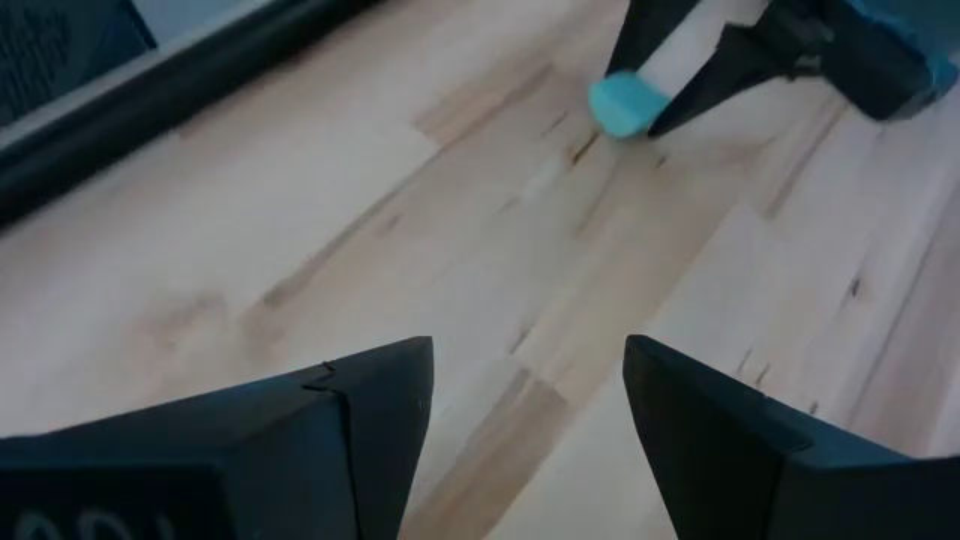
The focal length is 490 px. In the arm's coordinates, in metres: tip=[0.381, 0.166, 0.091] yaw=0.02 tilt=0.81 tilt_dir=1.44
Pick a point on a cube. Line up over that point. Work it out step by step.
Cube: at (623, 105)
Spot straight below the gripper: (474, 425)
Gap right in the picture ≈ 0.071 m
Gap up in the picture ≈ 0.155 m
Picture right, in the arm's axes = (cos(yaw), sin(yaw)) = (cos(0.02), sin(0.02)) = (1.000, 0.020)
Picture up, in the arm's axes = (-sin(yaw), cos(yaw)) = (-0.020, 1.000)
Move = gap right × picture right + gap up × picture up = 0.071 × (1.000, 0.020) + 0.155 × (-0.020, 1.000) = (0.068, 0.156) m
Target = tip + move = (0.381, 0.166) + (0.068, 0.156) = (0.449, 0.322) m
Distance to move = √(0.068² + 0.156²) = 0.170 m
Lined up to begin with (within 0.02 m)? 0.170 ≥ 0.02, so no
